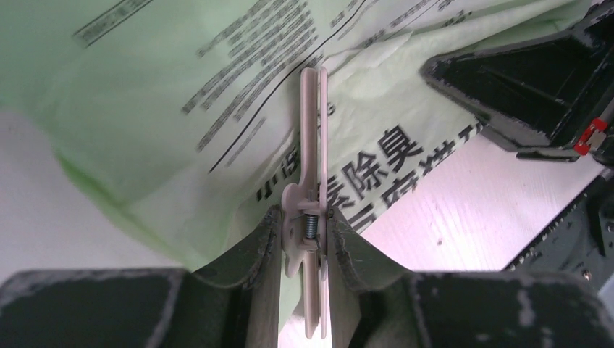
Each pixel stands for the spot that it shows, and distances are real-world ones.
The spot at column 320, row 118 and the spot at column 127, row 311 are 0.126 m apart.
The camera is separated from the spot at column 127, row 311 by 0.031 m.
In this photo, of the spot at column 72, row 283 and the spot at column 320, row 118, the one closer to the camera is the spot at column 72, row 283.
